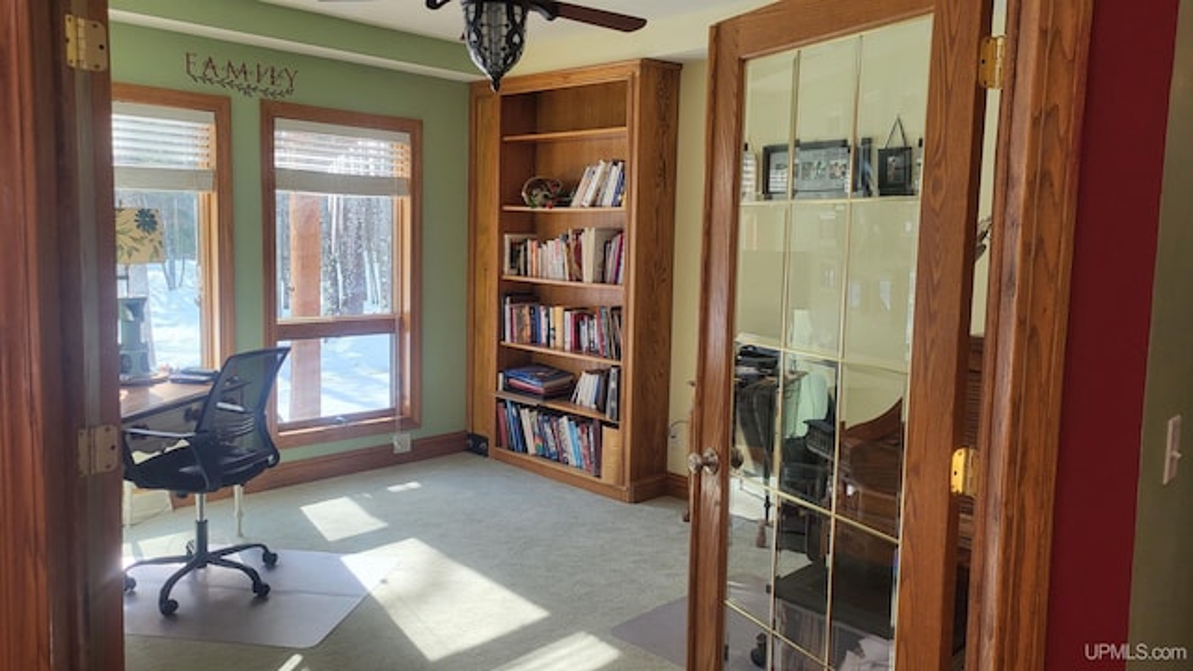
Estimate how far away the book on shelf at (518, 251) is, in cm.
560.2
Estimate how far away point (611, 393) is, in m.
5.00
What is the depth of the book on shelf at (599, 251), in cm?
509.0
